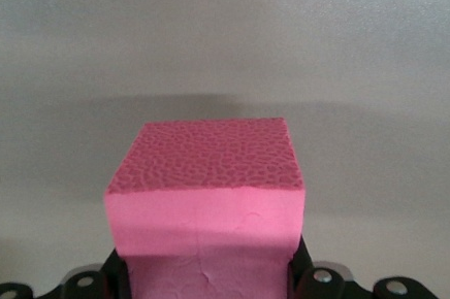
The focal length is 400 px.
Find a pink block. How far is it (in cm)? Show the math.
Position in the image: (203, 196)
Edges: (110, 229), (300, 229)
Span in pixels = 300 − 110 = 190 px
Real span ≈ 5.8 cm
Depth = focal length × real span ÷ span in pixels = 400 × 5.8 ÷ 190 = 12.2 cm
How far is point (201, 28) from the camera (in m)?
0.213
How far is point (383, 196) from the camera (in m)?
0.240
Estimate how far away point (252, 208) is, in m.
0.120
